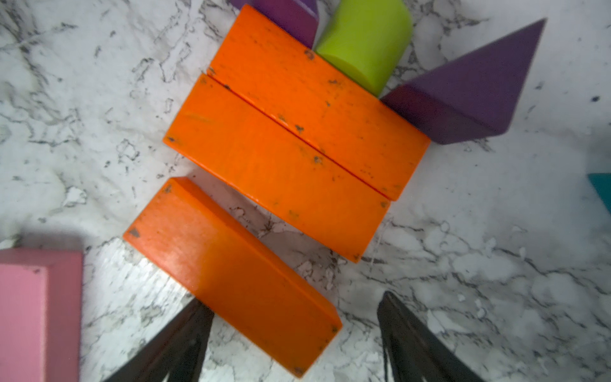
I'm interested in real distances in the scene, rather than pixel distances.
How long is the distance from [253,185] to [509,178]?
0.13 meters

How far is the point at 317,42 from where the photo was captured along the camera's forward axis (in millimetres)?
89

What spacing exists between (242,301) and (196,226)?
0.03 metres

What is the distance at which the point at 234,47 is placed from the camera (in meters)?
0.08

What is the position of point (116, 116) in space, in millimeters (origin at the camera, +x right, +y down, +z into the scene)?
(-78, -28, 91)

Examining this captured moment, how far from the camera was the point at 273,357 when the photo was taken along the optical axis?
8.5cm

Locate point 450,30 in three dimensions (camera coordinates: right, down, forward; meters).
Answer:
(0.072, -0.070, 0.102)

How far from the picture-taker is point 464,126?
80mm

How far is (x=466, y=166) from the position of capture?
0.345 feet

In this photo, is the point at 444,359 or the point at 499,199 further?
the point at 499,199

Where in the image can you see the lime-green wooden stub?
[363,43]

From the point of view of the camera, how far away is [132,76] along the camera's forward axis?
0.298ft

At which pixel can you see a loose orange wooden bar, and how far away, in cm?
[232,264], 8.3 cm

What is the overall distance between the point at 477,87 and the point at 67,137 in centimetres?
15.9

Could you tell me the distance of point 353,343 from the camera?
104 mm

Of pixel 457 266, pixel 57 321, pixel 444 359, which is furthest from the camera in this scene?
pixel 457 266

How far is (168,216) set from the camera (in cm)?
8.0

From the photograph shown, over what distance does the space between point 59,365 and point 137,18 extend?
0.447ft

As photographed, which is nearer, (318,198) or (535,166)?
(318,198)
